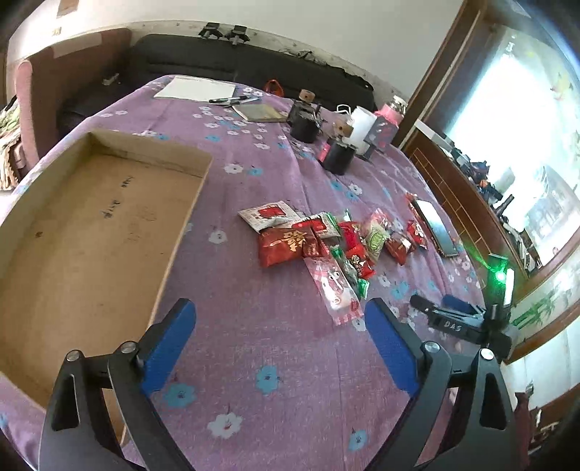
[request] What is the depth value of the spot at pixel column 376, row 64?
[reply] 1235 mm
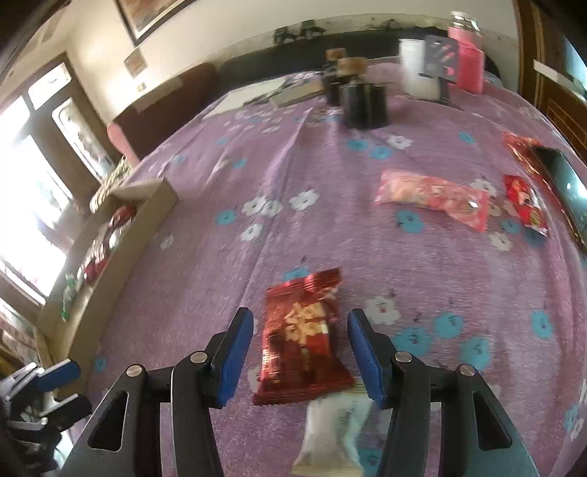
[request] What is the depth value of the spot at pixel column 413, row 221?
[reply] 155 mm
